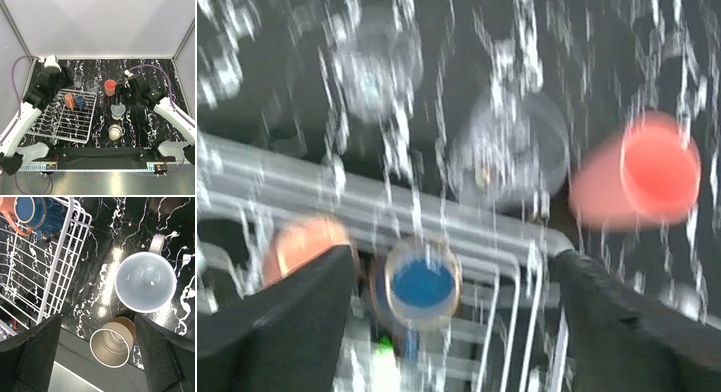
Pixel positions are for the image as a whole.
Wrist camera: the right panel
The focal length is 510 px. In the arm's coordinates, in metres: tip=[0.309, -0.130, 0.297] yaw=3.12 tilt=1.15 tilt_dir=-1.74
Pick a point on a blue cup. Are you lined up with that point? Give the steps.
Blue cup: at (421, 282)
Where the gripper would land if lowered straight down: (347, 303)
Offset right in the image ≈ 0.036 m
Offset up in the image ≈ 0.010 m
Image right, in the arm's axes = (cos(yaw), sin(yaw)) = (cos(3.12), sin(3.12)) = (-1.000, 0.022)
Image up, in the arm's axes = (-sin(yaw), cos(yaw)) = (-0.022, -1.000)
Move = offset right · image right + offset up · image up = 0.036 · (-1.000, 0.022) + 0.010 · (-0.022, -1.000) = (-0.036, -0.009) m
Target = tip + move = (0.309, -0.130) + (-0.036, -0.009) = (0.273, -0.139) m
Distance to move = √((-0.036)² + (-0.009)²) = 0.037 m
Lined up (within 0.02 m)? 0.037 ≥ 0.02, so no
